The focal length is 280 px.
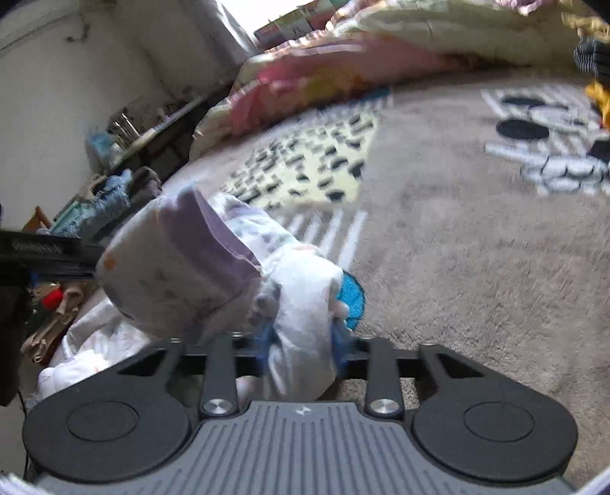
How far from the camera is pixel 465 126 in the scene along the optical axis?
27.6 centimetres

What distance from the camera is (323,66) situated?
564 mm

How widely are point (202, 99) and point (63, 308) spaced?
1549 millimetres

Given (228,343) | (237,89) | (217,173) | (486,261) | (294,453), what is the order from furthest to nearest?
(237,89), (217,173), (486,261), (228,343), (294,453)

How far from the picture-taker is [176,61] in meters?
1.593

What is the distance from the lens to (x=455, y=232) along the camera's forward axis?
0.189 m

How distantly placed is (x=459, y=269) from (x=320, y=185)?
203 mm

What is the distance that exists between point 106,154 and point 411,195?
6.045ft

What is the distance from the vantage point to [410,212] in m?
0.226

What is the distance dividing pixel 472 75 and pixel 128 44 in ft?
8.063

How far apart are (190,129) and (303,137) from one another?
189.8cm

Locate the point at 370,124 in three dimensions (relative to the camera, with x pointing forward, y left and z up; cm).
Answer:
(40.0, -10.2, 20.8)

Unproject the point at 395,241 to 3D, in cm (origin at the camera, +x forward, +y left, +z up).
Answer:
(21.2, -7.0, 1.2)

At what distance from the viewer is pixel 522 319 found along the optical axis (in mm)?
122

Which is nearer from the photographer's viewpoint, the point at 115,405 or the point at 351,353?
the point at 115,405

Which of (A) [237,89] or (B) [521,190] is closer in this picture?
(B) [521,190]

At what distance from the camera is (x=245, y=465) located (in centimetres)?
3.9

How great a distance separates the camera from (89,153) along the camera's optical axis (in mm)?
1379

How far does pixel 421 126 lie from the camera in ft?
1.056

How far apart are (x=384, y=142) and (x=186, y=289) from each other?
0.302 metres

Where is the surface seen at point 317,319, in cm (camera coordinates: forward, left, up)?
(12.6, -0.6, -2.8)

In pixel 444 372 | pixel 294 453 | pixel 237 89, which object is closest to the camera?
pixel 294 453

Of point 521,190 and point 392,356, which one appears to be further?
point 521,190
